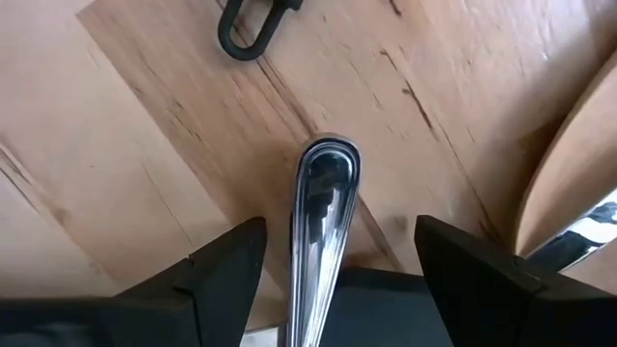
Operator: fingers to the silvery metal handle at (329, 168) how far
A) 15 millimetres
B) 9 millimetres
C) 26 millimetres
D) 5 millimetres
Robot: C)
